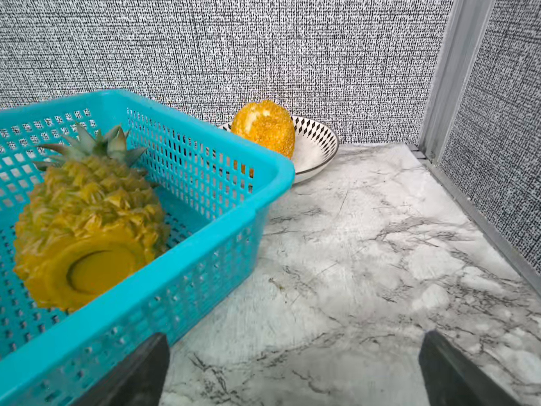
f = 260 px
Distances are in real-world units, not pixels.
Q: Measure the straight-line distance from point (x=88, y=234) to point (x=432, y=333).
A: 19.9 cm
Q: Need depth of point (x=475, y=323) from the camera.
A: 20.0 cm
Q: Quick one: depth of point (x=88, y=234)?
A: 18.2 cm
